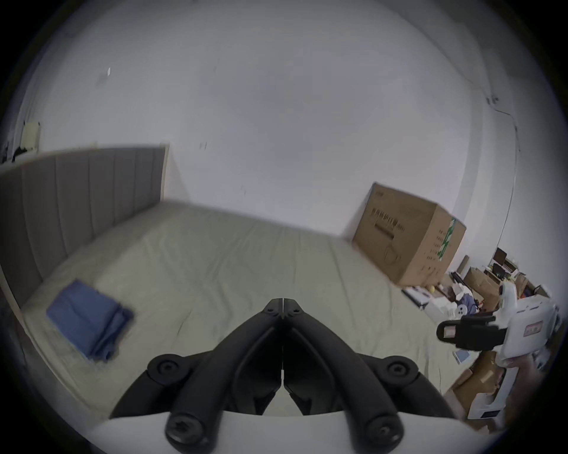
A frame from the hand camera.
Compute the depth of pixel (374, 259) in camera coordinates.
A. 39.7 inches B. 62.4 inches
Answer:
A.
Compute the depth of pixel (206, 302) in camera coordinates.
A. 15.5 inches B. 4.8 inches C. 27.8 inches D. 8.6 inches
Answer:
A.
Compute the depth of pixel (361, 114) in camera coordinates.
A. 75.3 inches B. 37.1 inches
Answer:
B.
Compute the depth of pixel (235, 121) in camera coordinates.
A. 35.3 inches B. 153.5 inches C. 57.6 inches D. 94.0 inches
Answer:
A.
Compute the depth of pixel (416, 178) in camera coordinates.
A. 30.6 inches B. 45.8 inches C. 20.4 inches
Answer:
B.
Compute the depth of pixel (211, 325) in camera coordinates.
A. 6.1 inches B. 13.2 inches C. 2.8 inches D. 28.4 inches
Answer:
B.
